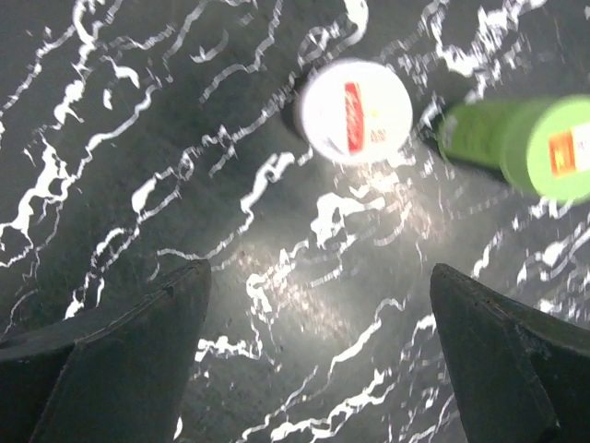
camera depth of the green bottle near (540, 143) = 17.6 centimeters
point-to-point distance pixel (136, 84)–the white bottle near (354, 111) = 16.1 centimeters
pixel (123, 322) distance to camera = 9.2 centimeters
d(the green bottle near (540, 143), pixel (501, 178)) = 4.0 centimeters
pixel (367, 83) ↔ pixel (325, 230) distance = 14.4 centimeters
